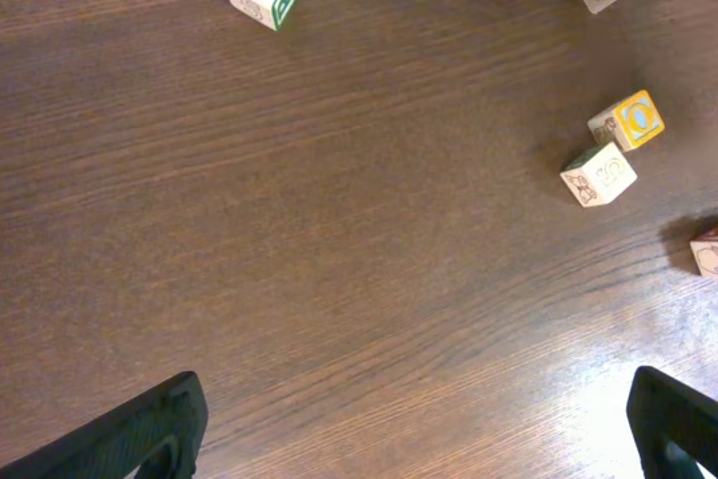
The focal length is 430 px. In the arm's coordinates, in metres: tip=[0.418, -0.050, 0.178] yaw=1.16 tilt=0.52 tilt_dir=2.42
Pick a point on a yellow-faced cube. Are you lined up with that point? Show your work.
Yellow-faced cube: pixel (629, 124)
Spot straight below the gripper: (369, 303)
Offset right in the picture: about 0.170 m
Offset up in the picture: about 0.119 m
Picture right, in the arm's axes = (cos(yaw), sin(yaw)) = (cos(1.16), sin(1.16)) = (0.399, 0.917)
Picture up, in the arm's axes = (-sin(yaw), cos(yaw)) = (-0.917, 0.399)
Move = offset right * picture right + offset up * picture up = 0.170 * (0.399, 0.917) + 0.119 * (-0.917, 0.399) = (-0.041, 0.203) m
Goal = tip + move = (0.418, -0.050) + (-0.041, 0.203) = (0.377, 0.153) m
Distance to move = sqrt((-0.041)^2 + 0.203^2) = 0.207 m
Lined up (within 0.02 m)? 0.207 >= 0.02, so no
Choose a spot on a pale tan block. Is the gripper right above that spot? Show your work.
Pale tan block: pixel (600, 174)
Spot straight below the gripper: (369, 303)
Offset right in the picture: about 0.148 m
Offset up in the picture: about 0.084 m
Picture right, in the arm's axes = (cos(yaw), sin(yaw)) = (cos(1.16), sin(1.16)) = (0.399, 0.917)
Picture up, in the arm's axes = (-sin(yaw), cos(yaw)) = (-0.917, 0.399)
Move = offset right * picture right + offset up * picture up = 0.148 * (0.399, 0.917) + 0.084 * (-0.917, 0.399) = (-0.018, 0.169) m
Goal = tip + move = (0.418, -0.050) + (-0.018, 0.169) = (0.400, 0.119) m
Distance to move = sqrt((-0.018)^2 + 0.169^2) = 0.170 m
Lined up (within 0.02 m)? 0.170 >= 0.02, so no
